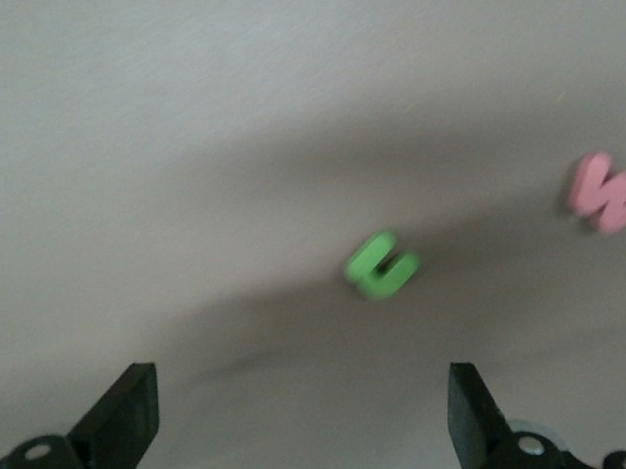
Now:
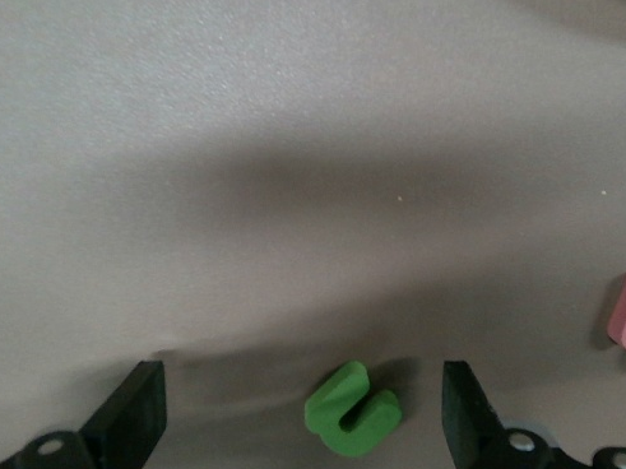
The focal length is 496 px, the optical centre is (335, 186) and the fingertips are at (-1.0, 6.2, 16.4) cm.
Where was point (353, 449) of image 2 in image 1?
[384, 289]
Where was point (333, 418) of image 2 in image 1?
[368, 267]
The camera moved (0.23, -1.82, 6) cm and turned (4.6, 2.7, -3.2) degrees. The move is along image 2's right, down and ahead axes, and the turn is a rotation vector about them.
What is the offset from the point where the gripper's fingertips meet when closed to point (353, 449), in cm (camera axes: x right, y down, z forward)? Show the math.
Same point in image 1: (384, 289)
Lens distortion: small
Without the rotation = (384, 289) rotated by (-4.6, -2.7, 3.2) degrees = (354, 333)
Shift in y = 333 - 449 = -116 px
Pixels from centre = 333 - 186 = 147 px
Depth = (focal length × move down - pixels from centre × move ahead) / shift = (496 × (-1.82) - 147 × 6) / (-116) = (-902.72 - 882) / (-116) = -1784.72 / (-116) = 15.4 cm
Right of the camera = (x - centre x) × depth / focal length = (353 - 335) × 15.4 / 496 = 0.6 cm
Down from the camera = (y - centre y) × depth / focal length = (449 - 186) × 15.4 / 496 = 8.2 cm
Offset = (right, down, depth) - fingertips = (0.6, 8.2, 15.4) - (-1.0, 6.2, 16.4) = (1.6, 2.0, -1.0) cm
Would closing now pinch that exact spot? no
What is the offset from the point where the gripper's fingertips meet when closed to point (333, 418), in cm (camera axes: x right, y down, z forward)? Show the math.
Same point in image 1: (368, 267)
Lens distortion: small
Without the rotation = (368, 267) rotated by (-4.6, -2.7, 3.2) degrees = (339, 309)
Shift in y = 309 - 418 = -109 px
Pixels from centre = 309 - 186 = 123 px
Depth = (focal length × move down - pixels from centre × move ahead) / shift = (496 × (-1.82) - 123 × 6) / (-109) = (-902.72 - 738) / (-109) = -1640.72 / (-109) = 15.1 cm
Right of the camera = (x - centre x) × depth / focal length = (333 - 335) × 15.1 / 496 = -0.1 cm
Down from the camera = (y - centre y) × depth / focal length = (418 - 186) × 15.1 / 496 = 7.1 cm
Offset = (right, down, depth) - fingertips = (-0.1, 7.1, 15.1) - (-1.0, 6.2, 16.4) = (0.9, 0.9, -1.3) cm
Would closing now pinch that exact spot? yes
